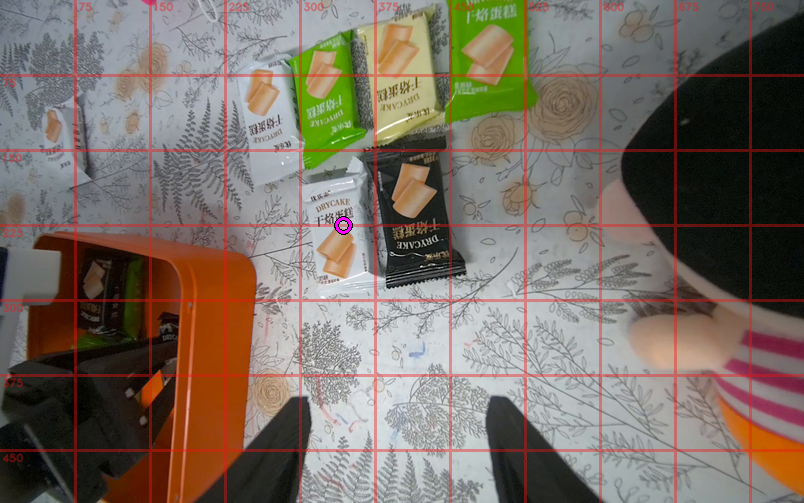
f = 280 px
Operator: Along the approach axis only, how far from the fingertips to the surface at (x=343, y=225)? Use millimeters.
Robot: roughly 120 millimeters
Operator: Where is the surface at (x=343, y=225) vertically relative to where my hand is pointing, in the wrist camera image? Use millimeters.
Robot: 15 millimeters up
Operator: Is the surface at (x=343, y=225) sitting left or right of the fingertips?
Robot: left
